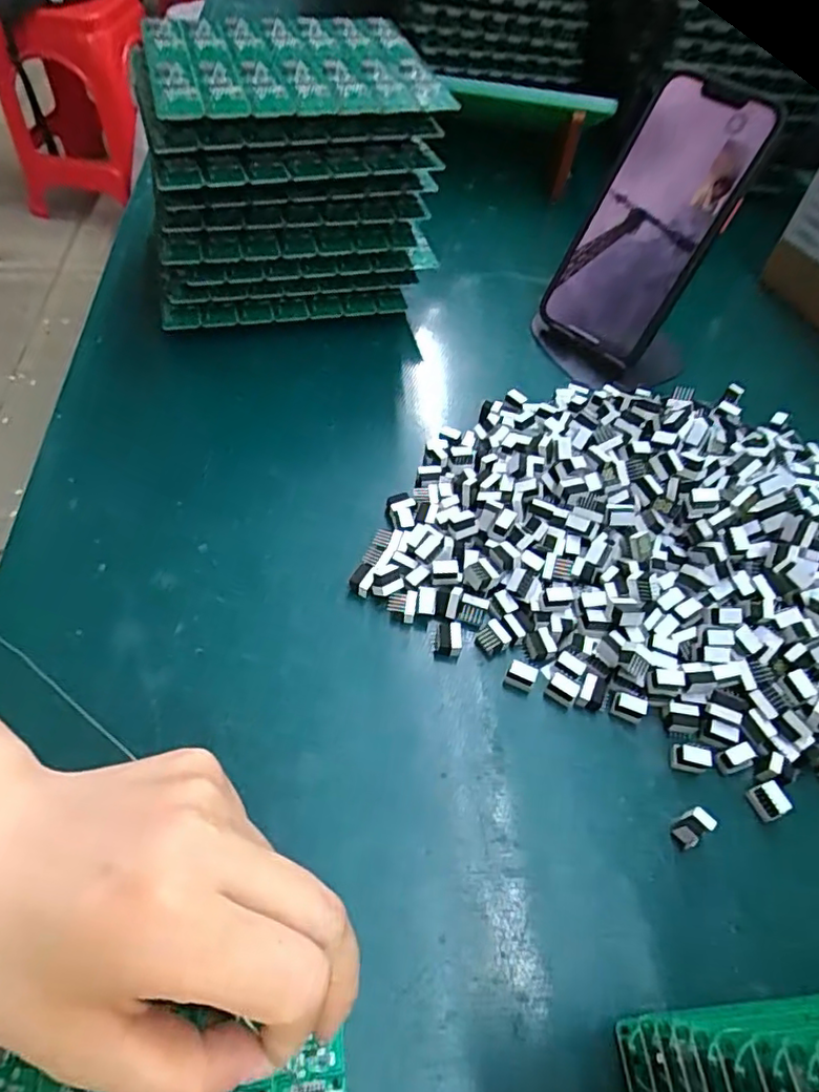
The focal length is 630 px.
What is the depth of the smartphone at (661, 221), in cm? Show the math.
Edges: (731, 83), (582, 350)
Real size parallel to the image plane ≈ 18.8 cm
Size in pixels = √((731 - 582)² + (350 - 83)²) = 306 px
Depth = focal length × real size / size in pixels = 630 × 18.8 / 306 = 38.7 cm
